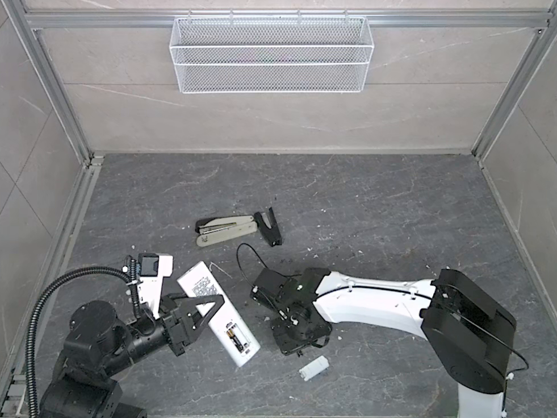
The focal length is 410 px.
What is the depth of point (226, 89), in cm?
96.2
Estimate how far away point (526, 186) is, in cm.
108.8
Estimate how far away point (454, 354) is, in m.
0.481
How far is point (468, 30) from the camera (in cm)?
97.1
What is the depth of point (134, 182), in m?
1.163
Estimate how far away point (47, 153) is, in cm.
107.0
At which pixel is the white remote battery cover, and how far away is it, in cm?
(315, 367), 84.6 cm
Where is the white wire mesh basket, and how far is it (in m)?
(205, 60), 0.898 m
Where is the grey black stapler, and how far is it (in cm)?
(212, 230), 103.0 cm
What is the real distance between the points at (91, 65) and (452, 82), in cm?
93.0
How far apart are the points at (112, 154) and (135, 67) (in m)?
0.306
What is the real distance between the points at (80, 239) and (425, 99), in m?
0.975
